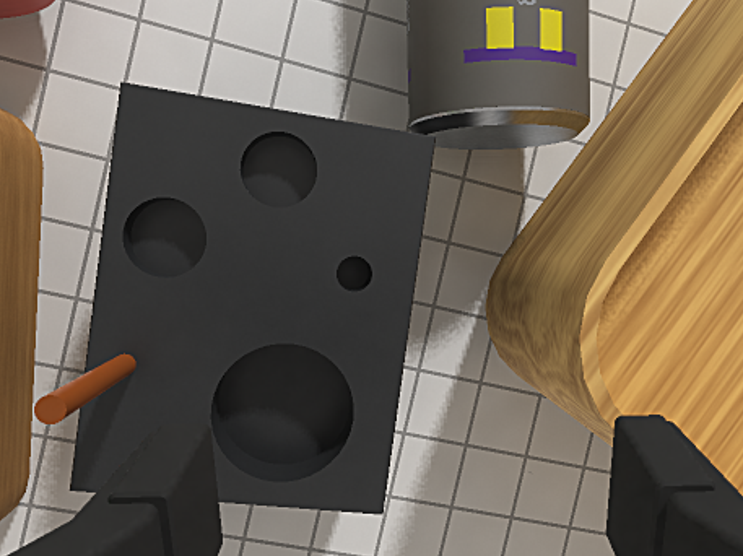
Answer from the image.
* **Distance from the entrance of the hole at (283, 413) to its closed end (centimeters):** 1.7
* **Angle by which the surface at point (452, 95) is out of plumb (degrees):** 48
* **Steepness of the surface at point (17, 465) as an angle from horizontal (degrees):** 90
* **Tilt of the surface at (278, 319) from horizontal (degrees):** 0
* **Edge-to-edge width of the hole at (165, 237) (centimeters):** 2.3
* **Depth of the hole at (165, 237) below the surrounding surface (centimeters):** 0.9
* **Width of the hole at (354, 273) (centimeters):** 1.1
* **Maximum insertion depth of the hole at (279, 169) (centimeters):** 0.9
